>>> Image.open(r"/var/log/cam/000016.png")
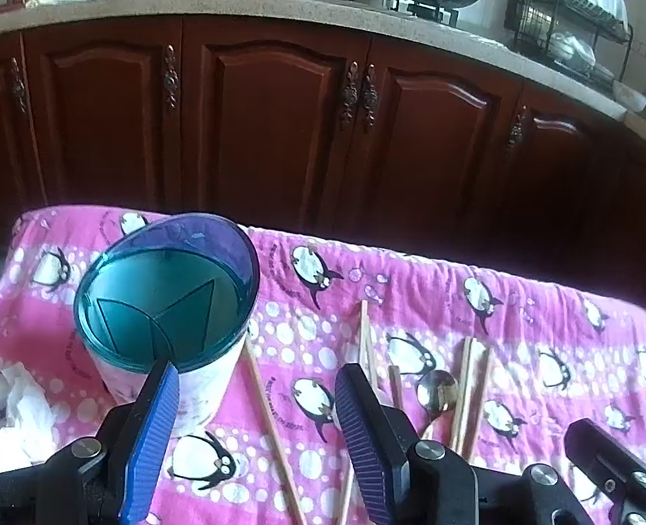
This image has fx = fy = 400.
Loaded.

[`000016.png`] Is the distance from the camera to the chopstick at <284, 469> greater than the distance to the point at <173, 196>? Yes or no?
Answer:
No.
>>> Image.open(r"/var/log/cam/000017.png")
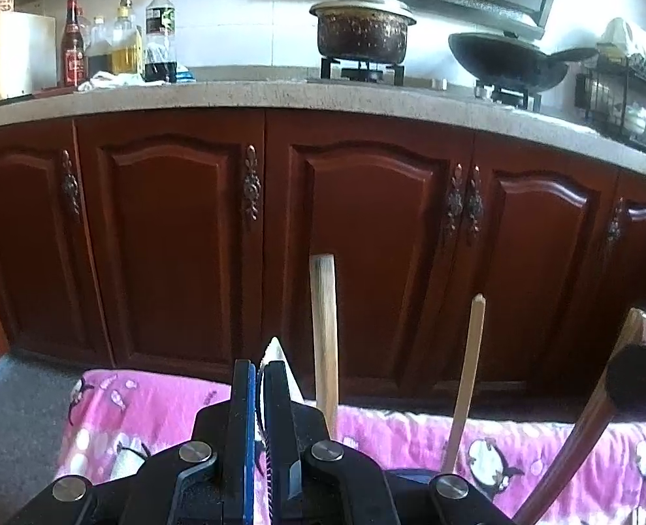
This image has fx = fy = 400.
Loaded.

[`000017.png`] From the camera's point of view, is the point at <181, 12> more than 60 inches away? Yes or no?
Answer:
No.
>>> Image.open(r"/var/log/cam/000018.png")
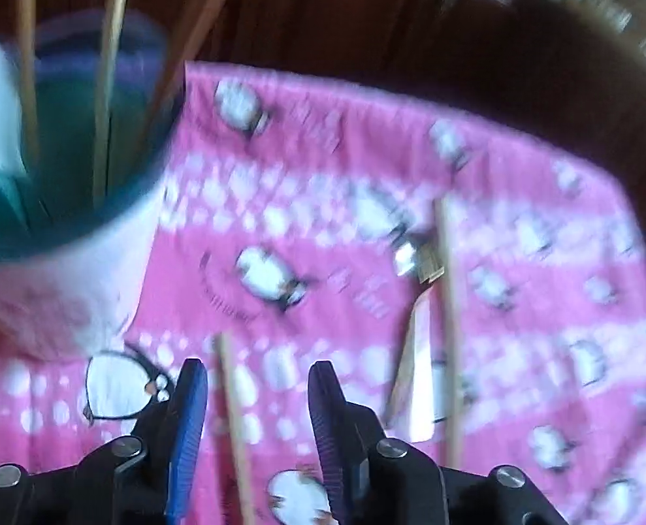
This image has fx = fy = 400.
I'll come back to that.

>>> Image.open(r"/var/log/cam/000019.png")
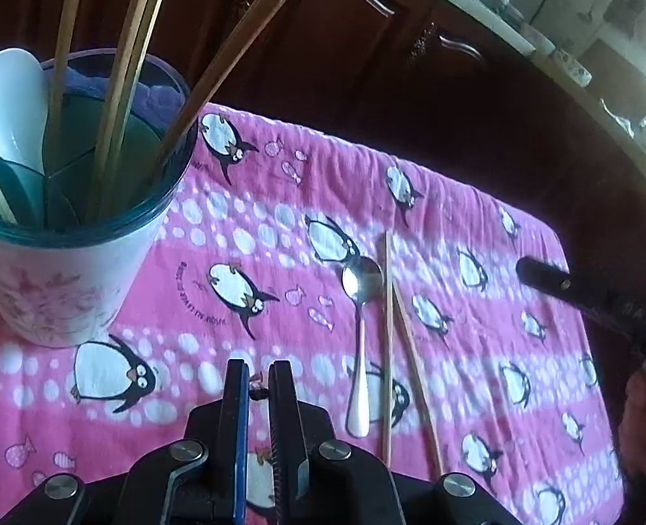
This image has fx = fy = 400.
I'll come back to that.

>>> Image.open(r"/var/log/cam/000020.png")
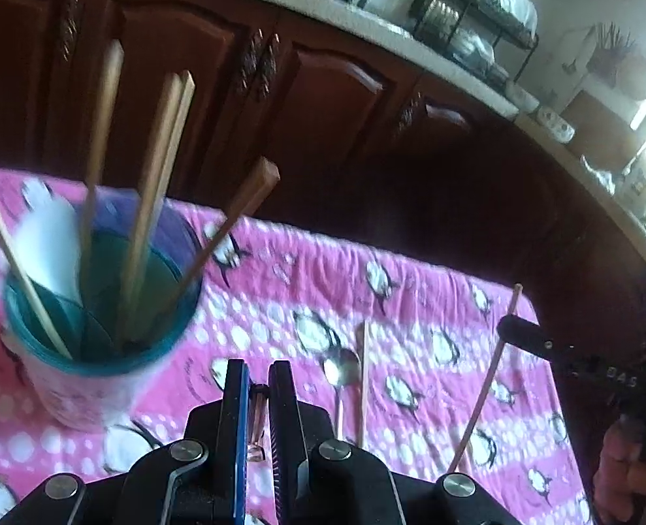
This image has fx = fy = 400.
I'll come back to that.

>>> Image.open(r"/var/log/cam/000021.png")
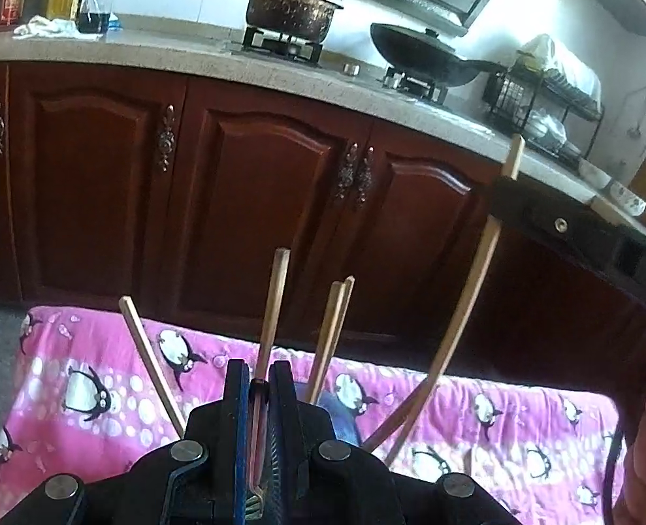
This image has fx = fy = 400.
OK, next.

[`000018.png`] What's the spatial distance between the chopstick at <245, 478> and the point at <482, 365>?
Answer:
I get 7.1 inches.
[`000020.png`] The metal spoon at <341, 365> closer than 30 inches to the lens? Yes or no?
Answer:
Yes.
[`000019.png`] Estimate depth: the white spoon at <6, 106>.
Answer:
Approximately 5.6 inches.
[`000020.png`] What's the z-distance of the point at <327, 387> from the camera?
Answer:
It's about 15.0 inches away.
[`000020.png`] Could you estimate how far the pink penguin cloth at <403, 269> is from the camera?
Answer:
Close to 19.7 inches.
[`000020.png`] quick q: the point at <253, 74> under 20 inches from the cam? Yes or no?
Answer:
No.
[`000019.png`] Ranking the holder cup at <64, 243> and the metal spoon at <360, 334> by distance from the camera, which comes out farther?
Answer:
The metal spoon is farther.
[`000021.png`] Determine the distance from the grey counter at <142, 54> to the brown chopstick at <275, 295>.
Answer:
The distance is about 25.3 inches.
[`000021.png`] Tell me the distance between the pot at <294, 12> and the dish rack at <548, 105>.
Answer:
The distance is about 39.9 inches.
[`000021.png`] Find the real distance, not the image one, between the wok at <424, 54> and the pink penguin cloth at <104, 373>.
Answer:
Just about 39.4 inches.
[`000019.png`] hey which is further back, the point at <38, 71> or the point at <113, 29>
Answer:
The more distant is the point at <113, 29>.
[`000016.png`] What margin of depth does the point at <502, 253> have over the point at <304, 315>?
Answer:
Around 29.5 inches, I think.
